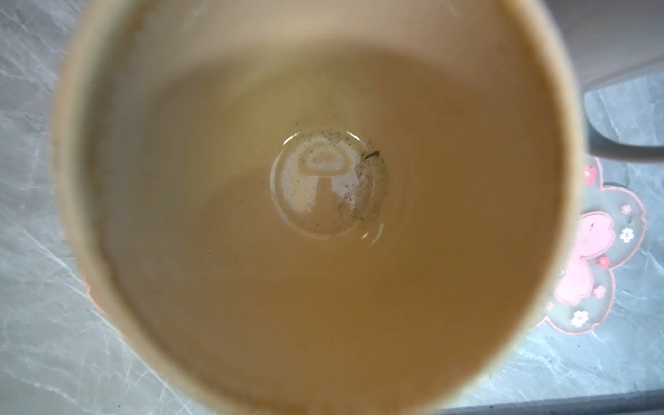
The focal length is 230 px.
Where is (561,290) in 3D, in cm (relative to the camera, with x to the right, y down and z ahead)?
(20.0, 6.8, 19.6)

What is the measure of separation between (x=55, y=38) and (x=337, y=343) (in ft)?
0.79

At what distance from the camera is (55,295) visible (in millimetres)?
170

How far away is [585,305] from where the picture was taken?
7.83 inches

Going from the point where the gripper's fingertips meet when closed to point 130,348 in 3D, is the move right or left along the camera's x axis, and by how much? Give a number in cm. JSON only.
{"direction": "left", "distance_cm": 15.0}

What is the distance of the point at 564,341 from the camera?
0.665ft

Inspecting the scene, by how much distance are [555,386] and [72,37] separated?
45.3cm

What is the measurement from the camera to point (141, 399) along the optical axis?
18.4 cm

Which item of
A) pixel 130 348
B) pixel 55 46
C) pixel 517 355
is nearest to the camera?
pixel 55 46

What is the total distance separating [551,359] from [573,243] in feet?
0.32

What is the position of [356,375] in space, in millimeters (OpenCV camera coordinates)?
(9, 46, 67)

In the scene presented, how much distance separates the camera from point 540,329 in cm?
20.0

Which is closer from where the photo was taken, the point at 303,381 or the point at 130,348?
the point at 303,381

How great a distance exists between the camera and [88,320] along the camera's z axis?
0.571 feet

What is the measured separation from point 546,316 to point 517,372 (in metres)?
0.05

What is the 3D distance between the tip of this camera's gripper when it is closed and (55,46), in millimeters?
236

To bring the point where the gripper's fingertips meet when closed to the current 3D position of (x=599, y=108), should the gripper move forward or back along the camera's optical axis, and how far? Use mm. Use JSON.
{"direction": "forward", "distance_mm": 85}

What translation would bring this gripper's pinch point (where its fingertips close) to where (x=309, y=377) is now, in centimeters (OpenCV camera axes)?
(-0.5, -0.3, -2.7)

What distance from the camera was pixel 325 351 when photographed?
0.06 m

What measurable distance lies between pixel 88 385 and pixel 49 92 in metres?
0.20

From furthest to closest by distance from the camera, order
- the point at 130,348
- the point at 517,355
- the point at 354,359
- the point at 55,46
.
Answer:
1. the point at 517,355
2. the point at 130,348
3. the point at 55,46
4. the point at 354,359

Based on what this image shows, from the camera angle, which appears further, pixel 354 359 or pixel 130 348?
pixel 130 348

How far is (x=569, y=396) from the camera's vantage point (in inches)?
8.26

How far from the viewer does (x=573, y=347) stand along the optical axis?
0.670 ft

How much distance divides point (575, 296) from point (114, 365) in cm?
37.9

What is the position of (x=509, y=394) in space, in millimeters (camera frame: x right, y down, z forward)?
(164, 158, 206)

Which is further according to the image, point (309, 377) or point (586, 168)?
point (586, 168)
